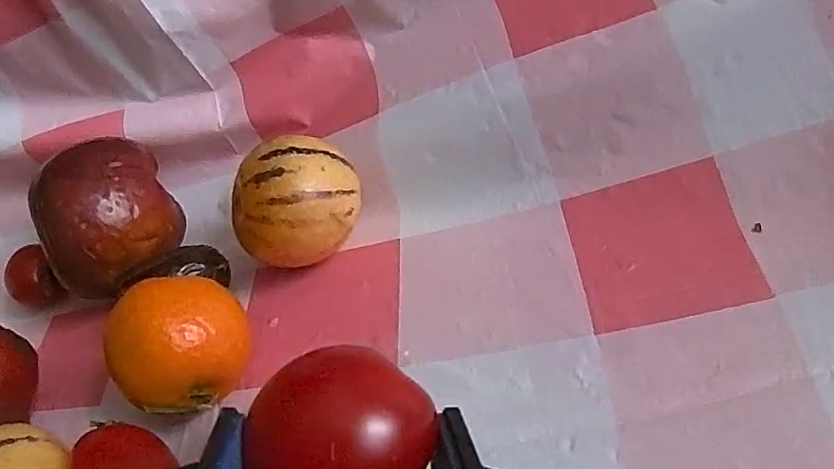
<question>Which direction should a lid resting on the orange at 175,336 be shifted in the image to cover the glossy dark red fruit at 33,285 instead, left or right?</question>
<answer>left</answer>
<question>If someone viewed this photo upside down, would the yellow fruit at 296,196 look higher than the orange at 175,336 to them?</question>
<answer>no</answer>
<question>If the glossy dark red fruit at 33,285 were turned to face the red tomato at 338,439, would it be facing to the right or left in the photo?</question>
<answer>right</answer>
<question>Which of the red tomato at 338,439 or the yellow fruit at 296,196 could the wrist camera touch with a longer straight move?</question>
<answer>the yellow fruit</answer>
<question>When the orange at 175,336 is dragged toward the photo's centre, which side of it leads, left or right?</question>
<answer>right</answer>
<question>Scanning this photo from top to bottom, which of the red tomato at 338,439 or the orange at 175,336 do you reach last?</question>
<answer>the red tomato</answer>
